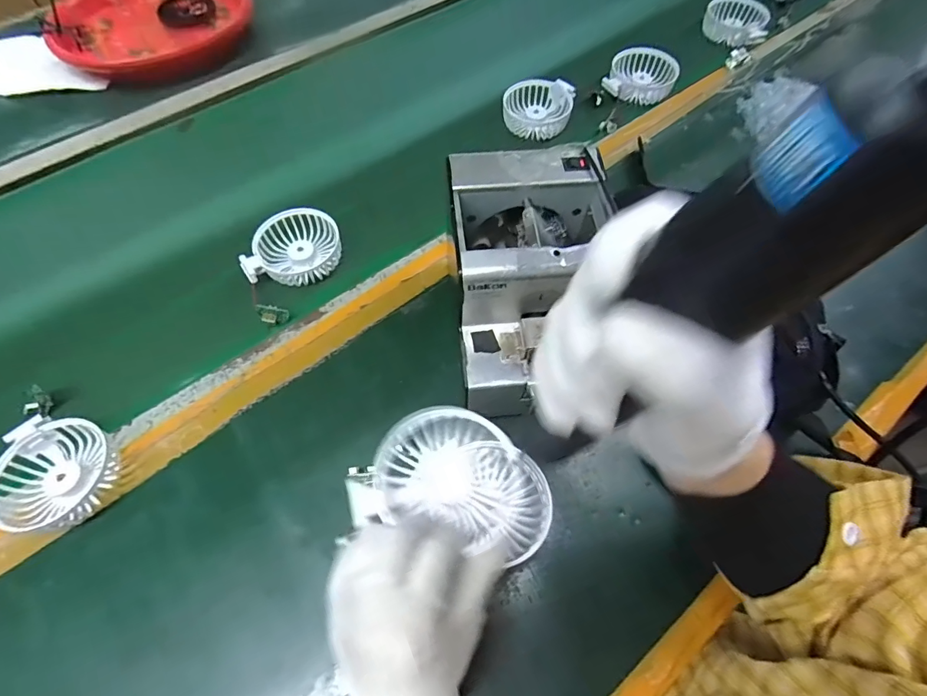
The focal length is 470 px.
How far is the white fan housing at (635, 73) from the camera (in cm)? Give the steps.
Edge pixels: (602, 78), (678, 78)
Real size: about 10.0 cm
Size in pixels = 678 - 602 = 76 px
Depth = focal length * real size / size in pixels = 470 * 10.0 / 76 = 61.8 cm
